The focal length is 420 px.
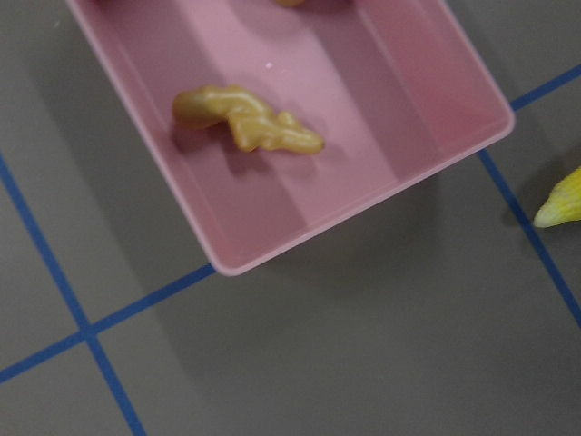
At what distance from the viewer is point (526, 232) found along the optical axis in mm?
400

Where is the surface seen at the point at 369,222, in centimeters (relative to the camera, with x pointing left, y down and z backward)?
(-7.3, 0.2, -39.1)

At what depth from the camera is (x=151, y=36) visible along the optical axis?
0.393m

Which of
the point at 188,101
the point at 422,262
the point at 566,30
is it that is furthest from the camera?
the point at 566,30

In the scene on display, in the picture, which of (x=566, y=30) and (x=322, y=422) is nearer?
(x=322, y=422)

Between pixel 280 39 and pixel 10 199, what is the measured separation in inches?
11.21

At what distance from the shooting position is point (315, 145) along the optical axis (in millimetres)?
373

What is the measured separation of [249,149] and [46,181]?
0.604 ft

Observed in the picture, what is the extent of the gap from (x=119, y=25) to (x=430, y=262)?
1.192 feet

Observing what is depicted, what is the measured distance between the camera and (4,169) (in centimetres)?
37.6

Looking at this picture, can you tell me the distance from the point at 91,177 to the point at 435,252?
1.054ft

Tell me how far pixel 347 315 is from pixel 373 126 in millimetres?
177

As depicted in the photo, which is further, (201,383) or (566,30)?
(566,30)

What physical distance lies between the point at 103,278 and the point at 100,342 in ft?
0.182

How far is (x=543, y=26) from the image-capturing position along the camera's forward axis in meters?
0.424

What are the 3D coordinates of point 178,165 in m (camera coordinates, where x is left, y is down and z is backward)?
(0.095, -0.046, -0.356)

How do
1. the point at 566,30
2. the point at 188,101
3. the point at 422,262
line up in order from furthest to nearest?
the point at 566,30 → the point at 422,262 → the point at 188,101

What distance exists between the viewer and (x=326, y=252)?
38.6cm

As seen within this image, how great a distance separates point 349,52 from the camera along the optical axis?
1.327ft

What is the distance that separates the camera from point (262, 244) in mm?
380

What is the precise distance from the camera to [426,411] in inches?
14.86

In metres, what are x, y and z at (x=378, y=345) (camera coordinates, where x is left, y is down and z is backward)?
(-0.078, 0.113, -0.381)

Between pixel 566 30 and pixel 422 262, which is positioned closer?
pixel 422 262
